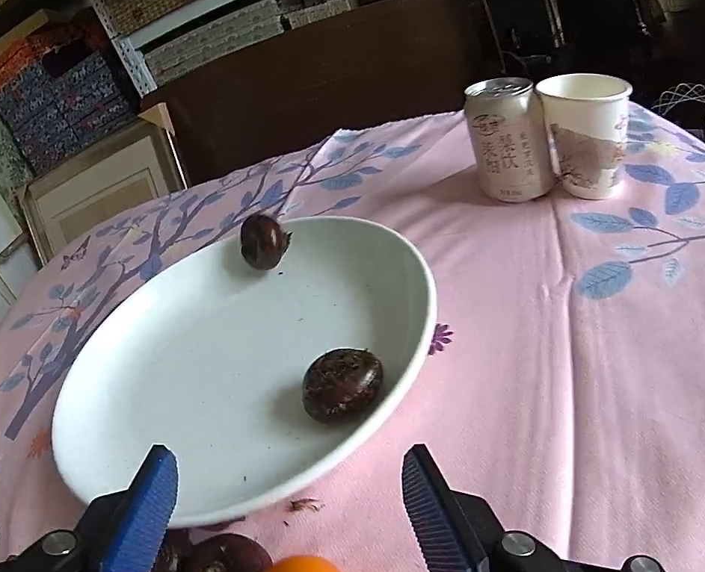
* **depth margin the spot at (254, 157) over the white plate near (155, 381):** 879 mm
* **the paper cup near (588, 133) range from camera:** 283 mm
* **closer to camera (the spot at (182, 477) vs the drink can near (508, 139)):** the spot at (182, 477)
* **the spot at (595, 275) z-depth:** 253 mm
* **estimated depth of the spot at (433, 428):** 213 mm
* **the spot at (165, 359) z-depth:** 310 mm
